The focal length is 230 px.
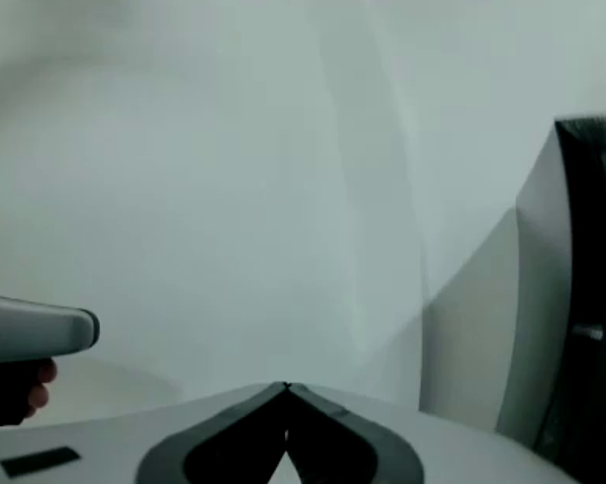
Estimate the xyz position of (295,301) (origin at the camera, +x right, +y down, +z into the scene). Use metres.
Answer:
(-0.014, 0.110, 0.428)

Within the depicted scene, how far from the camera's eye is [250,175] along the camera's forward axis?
0.39 m

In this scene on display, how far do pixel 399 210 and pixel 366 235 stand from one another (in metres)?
0.09

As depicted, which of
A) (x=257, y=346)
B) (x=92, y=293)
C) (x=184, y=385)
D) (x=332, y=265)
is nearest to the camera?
(x=92, y=293)

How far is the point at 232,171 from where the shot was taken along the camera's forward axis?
36.9 cm

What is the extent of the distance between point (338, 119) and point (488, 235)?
400 millimetres

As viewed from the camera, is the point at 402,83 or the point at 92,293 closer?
the point at 92,293

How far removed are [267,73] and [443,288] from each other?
0.57 metres

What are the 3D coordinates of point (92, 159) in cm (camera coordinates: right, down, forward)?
(-26.7, -11.5, 23.5)

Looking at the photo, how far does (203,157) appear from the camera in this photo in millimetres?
339

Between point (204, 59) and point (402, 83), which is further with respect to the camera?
point (402, 83)

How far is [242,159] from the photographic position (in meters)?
0.38

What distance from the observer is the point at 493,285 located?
379mm

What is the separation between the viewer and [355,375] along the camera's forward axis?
51.1 centimetres

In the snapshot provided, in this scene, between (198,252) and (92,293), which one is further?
(198,252)

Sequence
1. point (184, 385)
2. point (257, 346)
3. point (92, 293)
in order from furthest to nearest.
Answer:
point (257, 346)
point (184, 385)
point (92, 293)

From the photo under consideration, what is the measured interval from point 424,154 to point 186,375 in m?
0.59

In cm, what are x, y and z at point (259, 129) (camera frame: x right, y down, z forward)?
(-7.7, -20.4, 40.8)

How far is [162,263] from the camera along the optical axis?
0.29 metres

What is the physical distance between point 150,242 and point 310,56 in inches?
22.01

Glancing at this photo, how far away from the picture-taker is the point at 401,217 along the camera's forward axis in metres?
0.44

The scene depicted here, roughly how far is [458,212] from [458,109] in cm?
20.4

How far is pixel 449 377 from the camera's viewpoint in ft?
1.40
